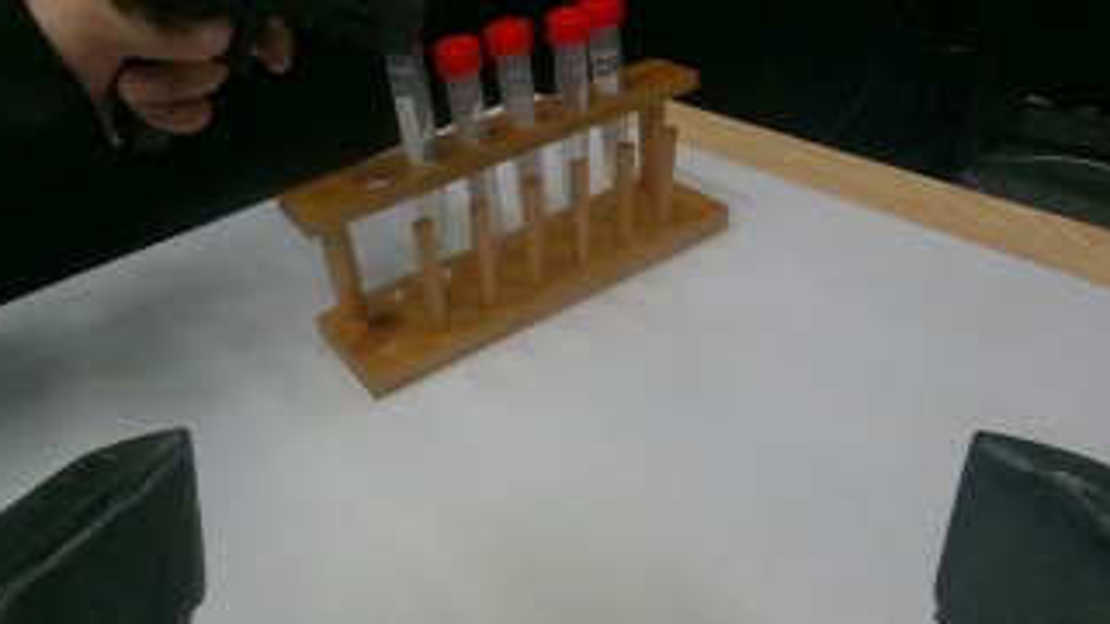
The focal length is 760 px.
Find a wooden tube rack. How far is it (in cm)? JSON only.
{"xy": [404, 327], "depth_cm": 38.5}
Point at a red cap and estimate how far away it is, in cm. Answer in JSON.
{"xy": [459, 50], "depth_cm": 33.7}
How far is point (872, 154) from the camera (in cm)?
149.3
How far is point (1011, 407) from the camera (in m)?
0.32
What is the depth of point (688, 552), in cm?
28.4
